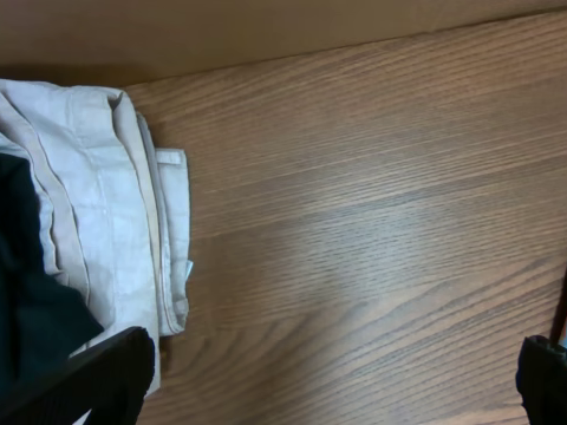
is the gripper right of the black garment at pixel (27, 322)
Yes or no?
yes
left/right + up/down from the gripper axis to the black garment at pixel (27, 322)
19.9 cm left, then 9.8 cm down.
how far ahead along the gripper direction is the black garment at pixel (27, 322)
About 11.7 cm.
